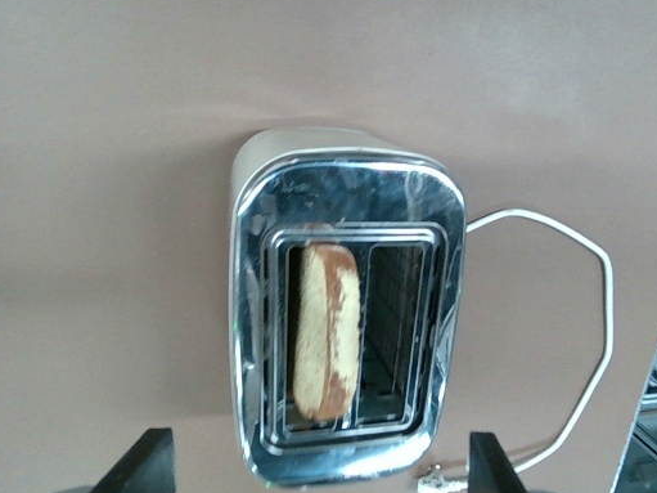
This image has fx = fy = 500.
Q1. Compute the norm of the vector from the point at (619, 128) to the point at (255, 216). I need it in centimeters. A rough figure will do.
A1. 44 cm

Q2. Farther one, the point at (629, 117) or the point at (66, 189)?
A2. the point at (629, 117)

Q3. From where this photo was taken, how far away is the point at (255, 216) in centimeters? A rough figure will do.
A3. 29 cm

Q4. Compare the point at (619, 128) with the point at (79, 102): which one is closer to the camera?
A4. the point at (79, 102)

